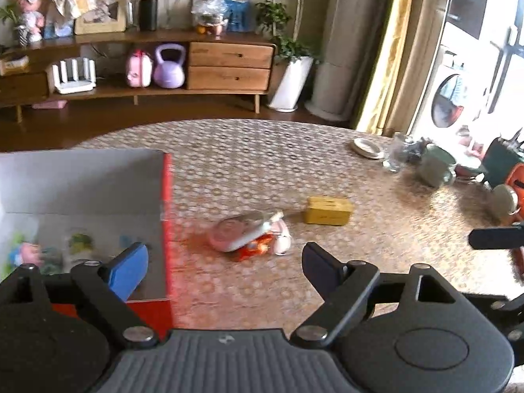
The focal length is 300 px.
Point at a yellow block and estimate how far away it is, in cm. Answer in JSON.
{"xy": [323, 209], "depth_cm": 42.0}
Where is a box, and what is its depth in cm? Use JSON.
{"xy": [109, 193], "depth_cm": 38.1}
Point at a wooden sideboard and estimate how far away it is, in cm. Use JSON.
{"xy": [231, 63], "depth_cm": 162.4}
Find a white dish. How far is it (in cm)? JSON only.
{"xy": [367, 149], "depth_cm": 64.1}
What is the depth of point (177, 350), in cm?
5.4
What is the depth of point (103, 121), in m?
1.619
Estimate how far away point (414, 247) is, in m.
0.407
